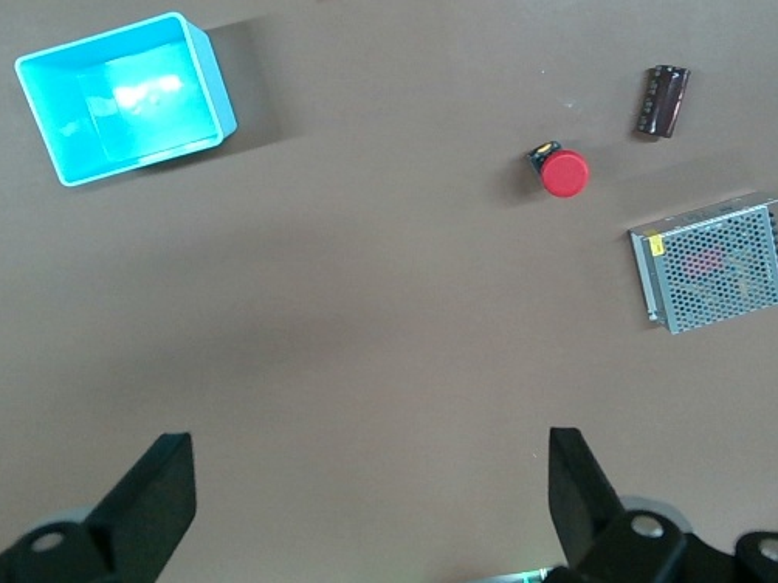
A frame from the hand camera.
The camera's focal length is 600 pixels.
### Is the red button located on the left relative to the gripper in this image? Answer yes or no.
No

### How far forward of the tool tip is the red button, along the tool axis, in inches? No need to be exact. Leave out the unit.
13

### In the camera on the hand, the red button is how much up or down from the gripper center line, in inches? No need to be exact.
up 3

